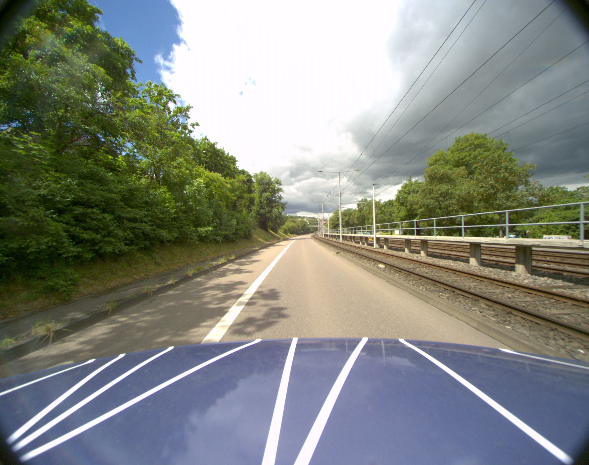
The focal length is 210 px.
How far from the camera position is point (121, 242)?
22.8ft

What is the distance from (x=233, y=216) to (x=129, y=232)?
42.7ft

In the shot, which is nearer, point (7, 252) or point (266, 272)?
point (7, 252)

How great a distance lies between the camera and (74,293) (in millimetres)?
5022

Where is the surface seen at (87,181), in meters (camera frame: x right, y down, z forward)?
(-6.93, -1.79, 6.89)

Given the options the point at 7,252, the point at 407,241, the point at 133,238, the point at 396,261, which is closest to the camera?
the point at 7,252

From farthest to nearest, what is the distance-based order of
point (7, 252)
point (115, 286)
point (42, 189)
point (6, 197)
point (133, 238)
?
1. point (133, 238)
2. point (115, 286)
3. point (42, 189)
4. point (6, 197)
5. point (7, 252)

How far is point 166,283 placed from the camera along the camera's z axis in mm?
6604

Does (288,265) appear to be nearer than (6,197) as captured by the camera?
No

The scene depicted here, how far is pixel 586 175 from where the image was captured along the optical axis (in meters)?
17.4

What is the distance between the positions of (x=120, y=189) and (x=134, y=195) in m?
0.58

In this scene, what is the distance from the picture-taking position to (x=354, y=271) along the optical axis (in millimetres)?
8289

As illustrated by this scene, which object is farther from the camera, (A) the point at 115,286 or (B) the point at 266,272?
(B) the point at 266,272

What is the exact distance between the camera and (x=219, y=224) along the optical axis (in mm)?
16883

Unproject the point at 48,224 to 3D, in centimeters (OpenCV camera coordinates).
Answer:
(-540, -23, 452)

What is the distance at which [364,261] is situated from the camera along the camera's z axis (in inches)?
438

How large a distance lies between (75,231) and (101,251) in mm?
790

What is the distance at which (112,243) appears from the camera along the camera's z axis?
643cm

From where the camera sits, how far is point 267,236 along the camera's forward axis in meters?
40.1

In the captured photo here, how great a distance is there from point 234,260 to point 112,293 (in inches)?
252

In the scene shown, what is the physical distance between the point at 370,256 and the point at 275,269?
23.0 ft

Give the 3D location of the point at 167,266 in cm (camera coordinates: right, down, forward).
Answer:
(-541, 135, 872)

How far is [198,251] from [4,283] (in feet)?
26.2
